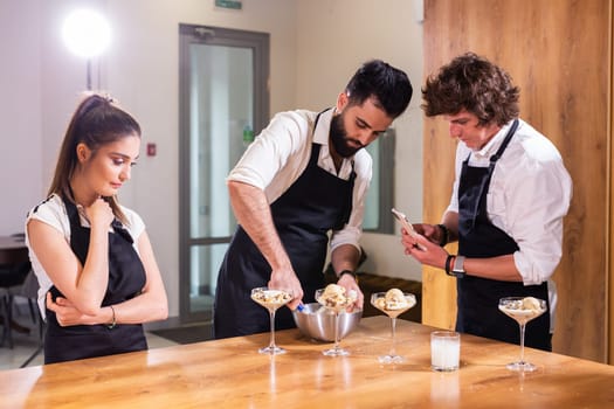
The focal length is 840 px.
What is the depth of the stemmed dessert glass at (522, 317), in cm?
233.6
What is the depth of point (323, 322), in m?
2.564
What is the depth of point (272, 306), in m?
2.467
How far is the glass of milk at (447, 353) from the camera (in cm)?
226.4
